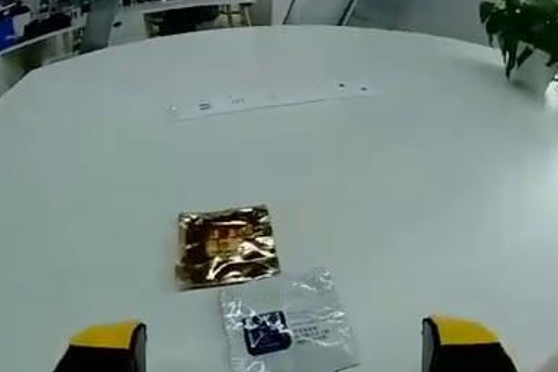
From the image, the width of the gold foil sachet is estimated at 6.1 cm.
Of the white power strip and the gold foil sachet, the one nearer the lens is the gold foil sachet.
